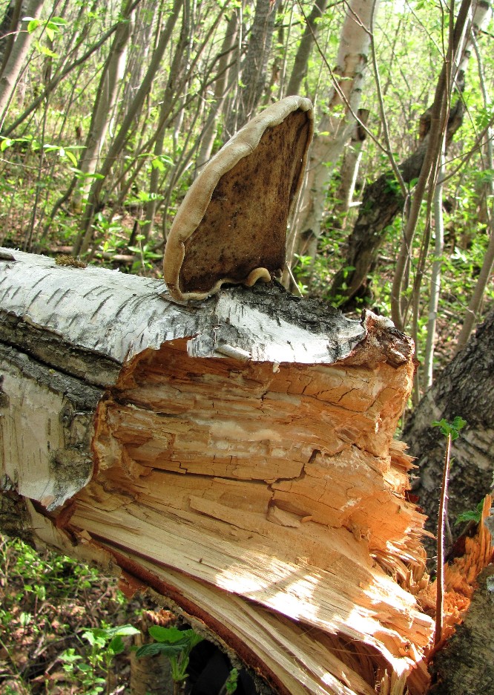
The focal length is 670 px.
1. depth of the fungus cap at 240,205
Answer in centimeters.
55.7
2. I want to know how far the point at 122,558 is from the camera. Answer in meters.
0.533
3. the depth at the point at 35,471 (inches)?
20.6
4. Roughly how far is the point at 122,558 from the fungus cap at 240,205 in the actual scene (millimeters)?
303
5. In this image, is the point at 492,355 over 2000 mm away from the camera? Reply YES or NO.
NO
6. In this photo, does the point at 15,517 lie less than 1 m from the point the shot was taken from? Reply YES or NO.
YES
